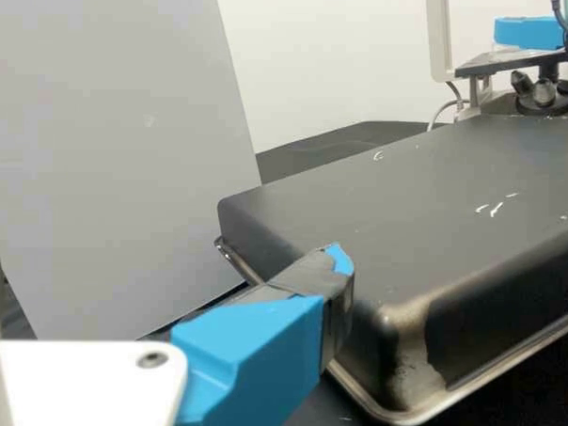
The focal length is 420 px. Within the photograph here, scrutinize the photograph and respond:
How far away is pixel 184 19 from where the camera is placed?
0.384 m

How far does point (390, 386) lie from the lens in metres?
0.182

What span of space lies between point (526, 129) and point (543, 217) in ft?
0.612

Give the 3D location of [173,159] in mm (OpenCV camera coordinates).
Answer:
(-106, -52, 401)

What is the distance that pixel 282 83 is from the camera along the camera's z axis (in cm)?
135.8

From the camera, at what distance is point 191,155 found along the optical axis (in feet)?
1.344

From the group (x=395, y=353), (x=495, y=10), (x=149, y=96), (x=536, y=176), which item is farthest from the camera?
(x=495, y=10)

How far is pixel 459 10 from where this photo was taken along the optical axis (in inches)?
39.46

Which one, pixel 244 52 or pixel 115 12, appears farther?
pixel 244 52

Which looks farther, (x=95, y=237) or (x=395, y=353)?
(x=95, y=237)

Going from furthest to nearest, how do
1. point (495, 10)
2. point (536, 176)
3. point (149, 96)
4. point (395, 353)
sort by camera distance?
point (495, 10), point (149, 96), point (536, 176), point (395, 353)

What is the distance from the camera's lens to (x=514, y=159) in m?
0.324

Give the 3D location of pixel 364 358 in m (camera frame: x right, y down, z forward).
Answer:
(0.036, 0.066, 0.193)

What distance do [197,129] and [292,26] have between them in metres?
1.056

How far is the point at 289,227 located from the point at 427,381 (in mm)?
139

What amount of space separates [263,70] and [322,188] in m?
1.062

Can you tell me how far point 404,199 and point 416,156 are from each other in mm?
100

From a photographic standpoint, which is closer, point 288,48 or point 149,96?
point 149,96

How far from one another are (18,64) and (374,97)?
124.8 cm

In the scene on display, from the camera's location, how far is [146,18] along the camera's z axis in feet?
1.205

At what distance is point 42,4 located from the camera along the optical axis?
32.8 centimetres

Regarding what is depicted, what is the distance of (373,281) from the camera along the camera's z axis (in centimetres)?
20.8

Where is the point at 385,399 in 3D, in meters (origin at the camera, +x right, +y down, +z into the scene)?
(0.043, 0.080, 0.184)
